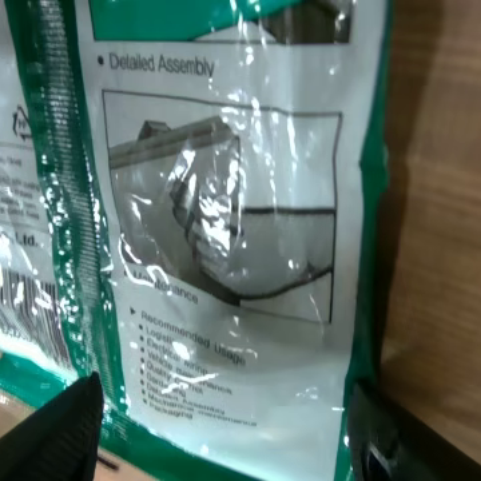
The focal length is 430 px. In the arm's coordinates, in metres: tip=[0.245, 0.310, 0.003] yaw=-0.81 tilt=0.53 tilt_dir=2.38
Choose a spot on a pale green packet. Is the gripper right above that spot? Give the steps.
Pale green packet: pixel (205, 100)
Spot straight below the gripper: (242, 375)
Error right in the picture ≈ -0.011 m
Error up in the picture ≈ 0.061 m
Picture right, in the arm's axes = (cos(yaw), sin(yaw)) = (cos(-0.81), sin(-0.81)) = (0.689, -0.724)
Picture up, in the arm's axes = (-sin(yaw), cos(yaw)) = (0.724, 0.689)
Move = error right × picture right + error up × picture up = -0.011 × (0.689, -0.724) + 0.061 × (0.724, 0.689) = (0.037, 0.050) m
Target = tip + move = (0.245, 0.310) + (0.037, 0.050) = (0.282, 0.360) m
Distance to move = √(0.037² + 0.050²) = 0.062 m
Lined up (within 0.02 m)? 0.062 ≥ 0.02, so no
